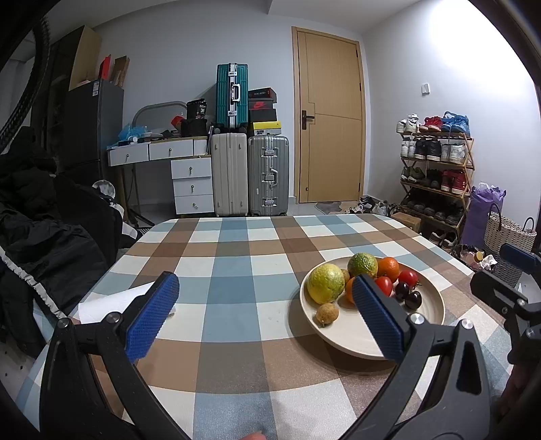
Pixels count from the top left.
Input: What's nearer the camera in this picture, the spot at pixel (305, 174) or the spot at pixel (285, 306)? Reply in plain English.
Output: The nearer one is the spot at pixel (285, 306).
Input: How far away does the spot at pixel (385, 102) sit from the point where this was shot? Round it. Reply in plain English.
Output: Estimated at 1.9 metres.
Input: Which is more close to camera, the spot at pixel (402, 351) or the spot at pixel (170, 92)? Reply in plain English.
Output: It's the spot at pixel (402, 351).
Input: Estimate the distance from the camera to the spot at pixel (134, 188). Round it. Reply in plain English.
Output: Approximately 2.0 metres.
